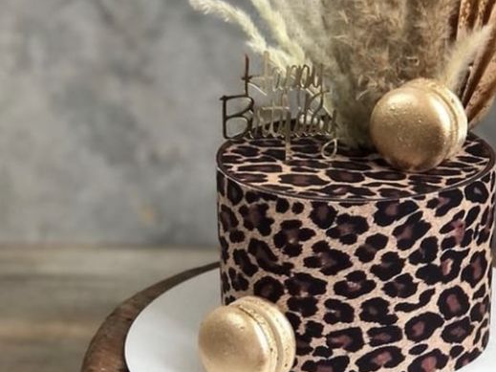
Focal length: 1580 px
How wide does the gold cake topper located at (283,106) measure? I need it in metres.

roughly 0.067 m

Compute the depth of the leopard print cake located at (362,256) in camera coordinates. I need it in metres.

roughly 0.817 m

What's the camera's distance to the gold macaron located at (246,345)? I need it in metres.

roughly 0.805 m

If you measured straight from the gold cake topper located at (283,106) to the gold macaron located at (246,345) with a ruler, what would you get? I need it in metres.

roughly 0.160 m

